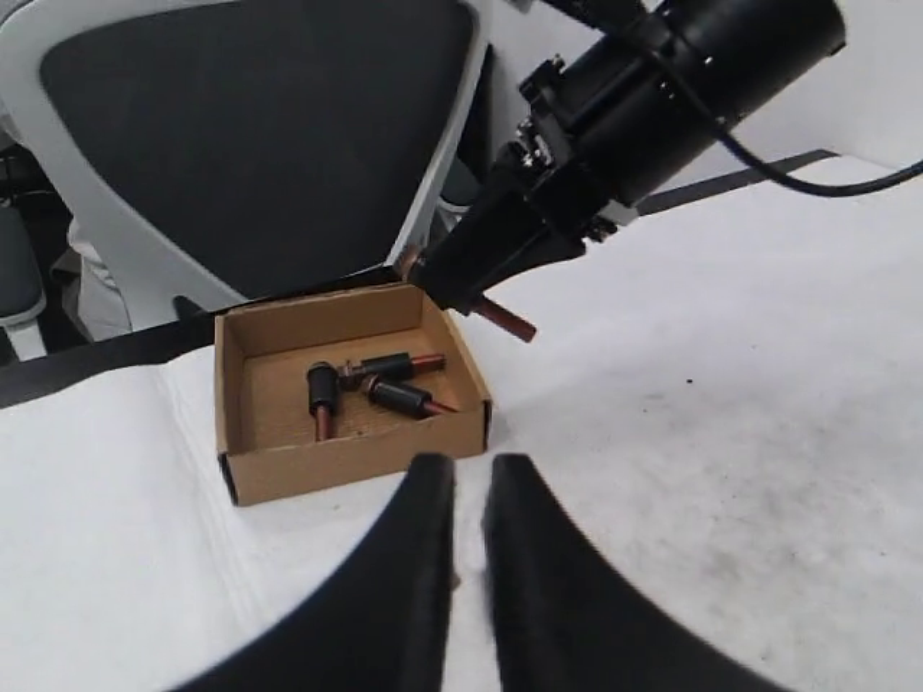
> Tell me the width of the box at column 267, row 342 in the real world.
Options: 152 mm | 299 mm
152 mm
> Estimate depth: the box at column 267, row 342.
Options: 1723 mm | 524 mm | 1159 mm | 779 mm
524 mm
